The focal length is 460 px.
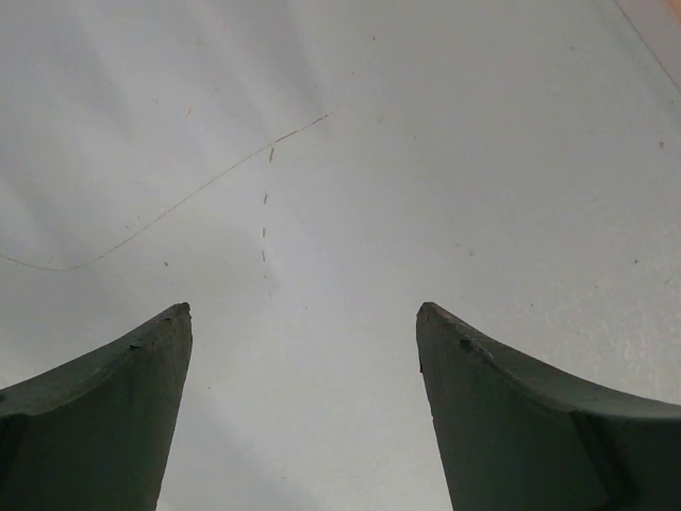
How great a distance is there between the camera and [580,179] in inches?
8.02

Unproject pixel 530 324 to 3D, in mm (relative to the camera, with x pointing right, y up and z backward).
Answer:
(92, -33, -229)

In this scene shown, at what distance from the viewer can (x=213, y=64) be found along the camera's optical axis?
17.8 centimetres

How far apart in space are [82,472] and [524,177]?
190 mm

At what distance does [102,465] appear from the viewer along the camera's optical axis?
8.2 centimetres

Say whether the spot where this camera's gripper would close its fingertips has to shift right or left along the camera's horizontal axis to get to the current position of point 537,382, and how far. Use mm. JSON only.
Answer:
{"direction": "right", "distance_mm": 48}

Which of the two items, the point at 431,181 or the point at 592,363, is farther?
the point at 592,363

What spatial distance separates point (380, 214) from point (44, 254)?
6.16 inches

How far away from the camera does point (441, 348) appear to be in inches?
4.93

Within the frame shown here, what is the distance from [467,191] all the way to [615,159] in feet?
0.206

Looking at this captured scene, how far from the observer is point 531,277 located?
0.220 meters

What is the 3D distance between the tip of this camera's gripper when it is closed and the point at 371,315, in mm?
80

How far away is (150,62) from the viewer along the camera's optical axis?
176 mm

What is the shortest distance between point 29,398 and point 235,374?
16.5 centimetres

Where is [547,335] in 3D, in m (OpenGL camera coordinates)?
(0.102, -0.040, -0.233)

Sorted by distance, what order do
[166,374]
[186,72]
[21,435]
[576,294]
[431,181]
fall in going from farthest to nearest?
[576,294] > [431,181] > [186,72] > [166,374] > [21,435]

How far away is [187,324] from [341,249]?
0.086 metres

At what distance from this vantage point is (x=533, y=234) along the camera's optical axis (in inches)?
8.35

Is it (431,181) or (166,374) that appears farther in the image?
(431,181)

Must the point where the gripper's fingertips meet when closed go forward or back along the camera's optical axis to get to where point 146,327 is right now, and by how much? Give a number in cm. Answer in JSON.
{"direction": "back", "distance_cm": 3.2}

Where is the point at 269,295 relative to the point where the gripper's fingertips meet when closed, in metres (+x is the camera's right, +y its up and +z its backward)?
(-0.021, 0.000, -0.068)

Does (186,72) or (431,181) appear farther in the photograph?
(431,181)

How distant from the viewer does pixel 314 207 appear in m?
0.202

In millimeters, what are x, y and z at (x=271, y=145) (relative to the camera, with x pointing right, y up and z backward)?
(-29, 46, -191)

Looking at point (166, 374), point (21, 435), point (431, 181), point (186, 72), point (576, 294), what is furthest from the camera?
point (576, 294)

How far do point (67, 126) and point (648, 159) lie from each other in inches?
9.67

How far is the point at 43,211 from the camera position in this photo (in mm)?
195
